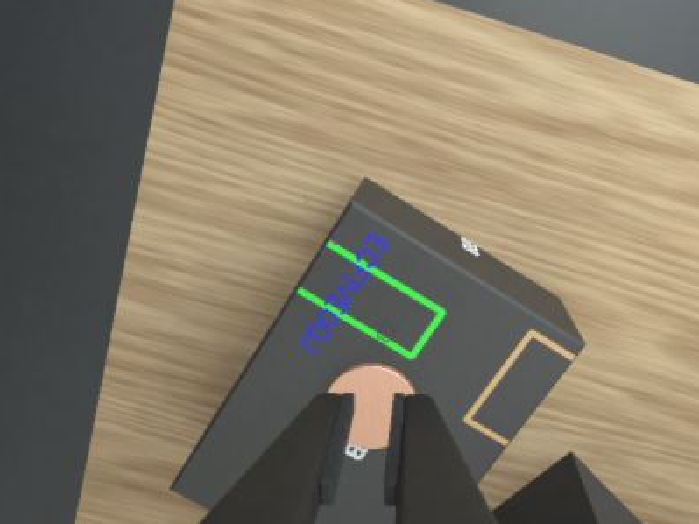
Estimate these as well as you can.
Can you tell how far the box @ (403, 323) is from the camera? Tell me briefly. Around 136 millimeters.
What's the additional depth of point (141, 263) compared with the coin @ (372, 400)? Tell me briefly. 32 millimeters, approximately.
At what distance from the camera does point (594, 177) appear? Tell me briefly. Point (594, 177) sits about 147 millimeters away.
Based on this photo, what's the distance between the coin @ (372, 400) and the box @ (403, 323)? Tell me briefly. I'd say 20 millimeters.
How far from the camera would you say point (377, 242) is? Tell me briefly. About 130 millimeters.
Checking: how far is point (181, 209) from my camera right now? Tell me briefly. Its depth is about 166 millimeters.
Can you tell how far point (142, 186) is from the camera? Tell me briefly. It's 165 millimeters away.
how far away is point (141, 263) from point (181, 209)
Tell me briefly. That's roughly 21 millimeters.
